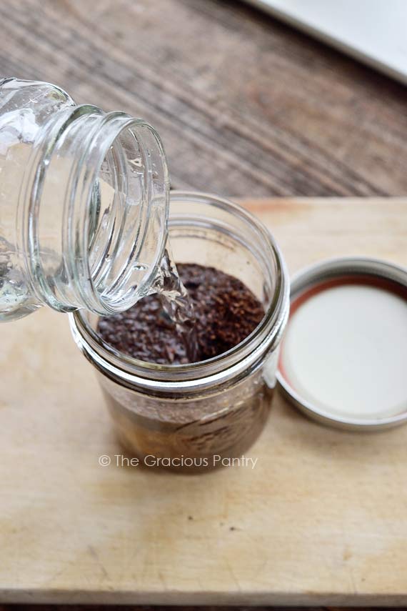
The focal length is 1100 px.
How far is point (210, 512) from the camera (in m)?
0.485
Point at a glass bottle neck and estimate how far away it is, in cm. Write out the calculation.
Location: (93, 210)
Edge pixels: (87, 309), (100, 110)
Size in the image = sqrt((100 - 87)^2 + (309 - 110)^2) = 199 px
Physical size ≈ 7.2 cm
Depth = focal length * physical size / size in the image = 1100 * 7.2 / 199 = 39.8 cm
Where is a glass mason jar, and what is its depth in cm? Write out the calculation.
Location: (209, 385)
Edge pixels: (164, 464), (243, 209)
Size in the image = sqrt((243 - 164)^2 + (464 - 209)^2) = 267 px
Physical size ≈ 11.4 cm
Depth = focal length * physical size / size in the image = 1100 * 11.4 / 267 = 47.0 cm
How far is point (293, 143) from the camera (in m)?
0.642
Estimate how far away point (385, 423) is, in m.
0.485
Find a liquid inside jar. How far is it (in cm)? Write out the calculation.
Location: (186, 316)
Edge pixels: (103, 337), (255, 299)
Size in the image = sqrt((255 - 103)^2 + (337 - 299)^2) = 157 px
Physical size ≈ 7.0 cm
Depth = focal length * physical size / size in the image = 1100 * 7.0 / 157 = 49.0 cm
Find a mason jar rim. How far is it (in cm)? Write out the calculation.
Location: (213, 364)
Edge pixels: (116, 379), (285, 272)
Size in the image = sqrt((285 - 116)^2 + (379 - 272)^2) = 200 px
Physical size ≈ 8.0 cm
Depth = focal length * physical size / size in the image = 1100 * 8.0 / 200 = 44.0 cm
